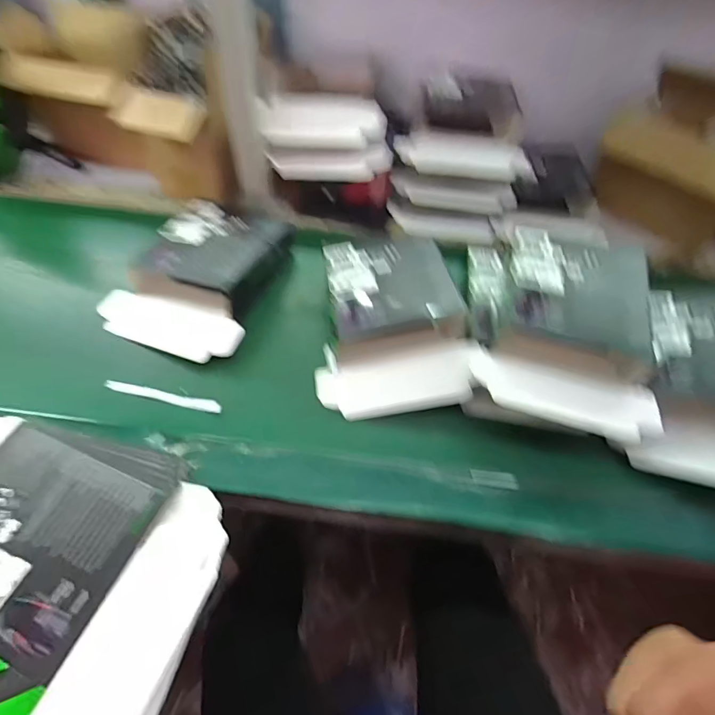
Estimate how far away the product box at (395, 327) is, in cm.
54.1
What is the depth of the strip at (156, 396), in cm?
49.5
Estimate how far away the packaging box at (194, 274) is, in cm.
58.2
